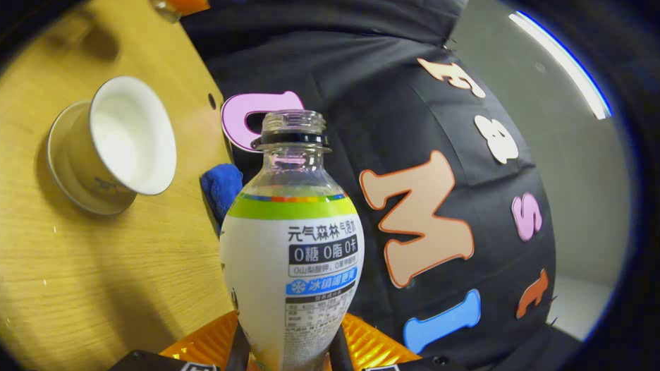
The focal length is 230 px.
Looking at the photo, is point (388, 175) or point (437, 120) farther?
point (437, 120)

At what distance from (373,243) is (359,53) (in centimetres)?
96.4

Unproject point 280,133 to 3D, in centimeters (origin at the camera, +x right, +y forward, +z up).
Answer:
(-2.0, 9.4, 2.6)

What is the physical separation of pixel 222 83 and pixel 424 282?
113.4 centimetres

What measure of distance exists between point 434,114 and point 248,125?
75.5cm

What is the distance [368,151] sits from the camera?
77.4 cm

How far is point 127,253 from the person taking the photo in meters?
0.135

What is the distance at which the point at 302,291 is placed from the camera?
7.2 cm

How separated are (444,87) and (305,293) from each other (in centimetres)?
122.6

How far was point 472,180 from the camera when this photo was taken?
76.9cm

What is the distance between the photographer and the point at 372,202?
2.273ft

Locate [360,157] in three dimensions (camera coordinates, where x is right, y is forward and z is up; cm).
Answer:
(10.6, 76.4, 10.9)

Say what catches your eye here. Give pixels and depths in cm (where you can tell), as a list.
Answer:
- uncapped bottle (295,257): 7.3 cm
- teacup (115,144)

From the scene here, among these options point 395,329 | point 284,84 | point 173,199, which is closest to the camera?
point 173,199

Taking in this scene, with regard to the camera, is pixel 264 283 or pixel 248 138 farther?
pixel 248 138

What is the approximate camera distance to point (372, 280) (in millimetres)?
637

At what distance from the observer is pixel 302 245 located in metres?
0.074

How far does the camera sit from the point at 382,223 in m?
0.675
